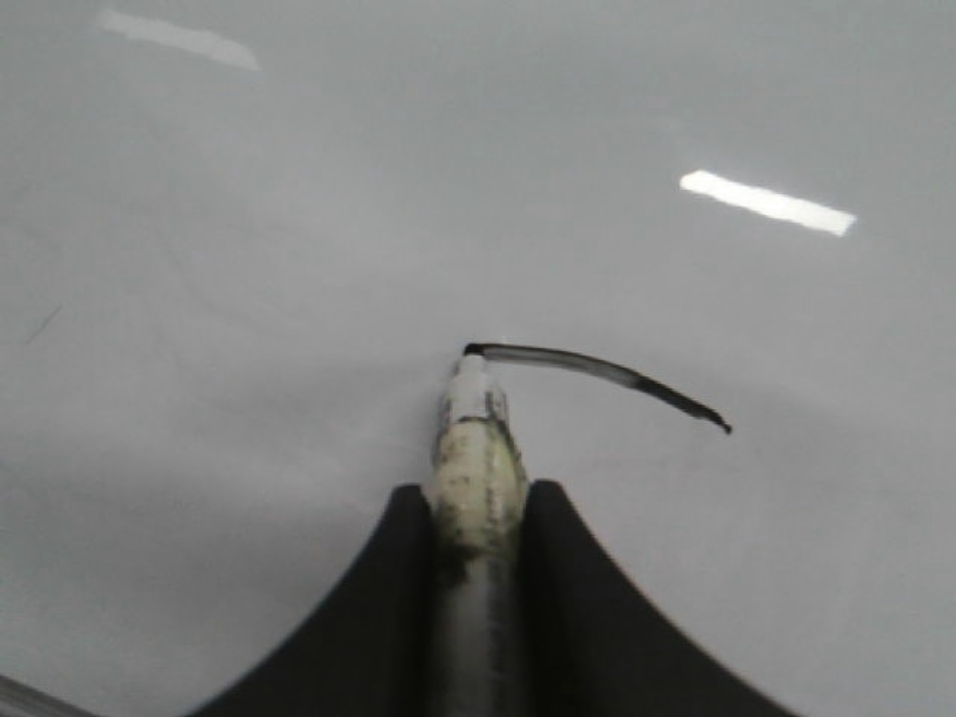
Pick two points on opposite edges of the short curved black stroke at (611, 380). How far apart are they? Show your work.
Real span ≈ 5.9 cm
Opposite edges: (480, 342), (718, 412)
Apparent span = √((718 − 480)² + (412 − 342)²) = 248 px
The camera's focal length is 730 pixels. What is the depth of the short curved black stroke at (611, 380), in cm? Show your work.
Depth = focal length × real span ÷ apparent span = 730 × 5.9 ÷ 248 = 17.4 cm
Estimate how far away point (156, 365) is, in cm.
19.8
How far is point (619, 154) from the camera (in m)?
0.16
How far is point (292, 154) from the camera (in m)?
0.18
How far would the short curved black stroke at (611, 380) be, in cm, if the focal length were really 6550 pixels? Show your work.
Depth = focal length × real span ÷ apparent span = 6550 × 5.9 ÷ 248 = 155.8 cm
